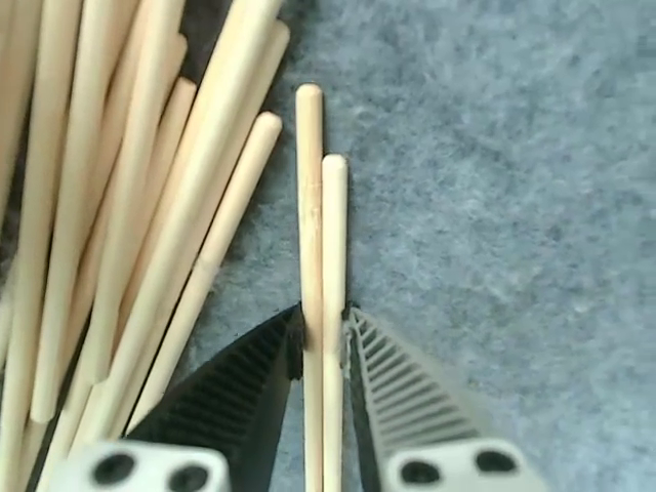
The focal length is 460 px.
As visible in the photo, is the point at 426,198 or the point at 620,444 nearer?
the point at 426,198

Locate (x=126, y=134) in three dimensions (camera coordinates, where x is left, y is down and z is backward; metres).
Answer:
(0.041, -0.022, -0.095)

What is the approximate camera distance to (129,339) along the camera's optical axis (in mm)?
118

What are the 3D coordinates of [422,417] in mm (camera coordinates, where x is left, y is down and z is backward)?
(-18, 32, -87)

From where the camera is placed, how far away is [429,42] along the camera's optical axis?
0.09m

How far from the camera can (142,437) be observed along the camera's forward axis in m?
0.08

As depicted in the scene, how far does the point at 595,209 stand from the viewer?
105 millimetres

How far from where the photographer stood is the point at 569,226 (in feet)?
0.35

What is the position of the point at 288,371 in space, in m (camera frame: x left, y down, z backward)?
(0.010, 0.031, -0.113)

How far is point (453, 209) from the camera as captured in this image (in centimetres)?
10.6

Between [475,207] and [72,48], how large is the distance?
8.9 cm

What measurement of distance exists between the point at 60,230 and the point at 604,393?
0.477 ft

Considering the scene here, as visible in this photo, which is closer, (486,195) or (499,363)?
(486,195)

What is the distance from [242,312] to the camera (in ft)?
0.40

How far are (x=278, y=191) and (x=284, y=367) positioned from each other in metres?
0.04

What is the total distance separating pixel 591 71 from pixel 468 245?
0.04 metres

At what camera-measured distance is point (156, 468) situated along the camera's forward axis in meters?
0.07

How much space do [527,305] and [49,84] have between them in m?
0.12

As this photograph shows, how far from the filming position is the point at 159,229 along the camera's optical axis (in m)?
0.10

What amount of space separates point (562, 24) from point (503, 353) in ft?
0.26

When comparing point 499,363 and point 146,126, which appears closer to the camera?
point 146,126
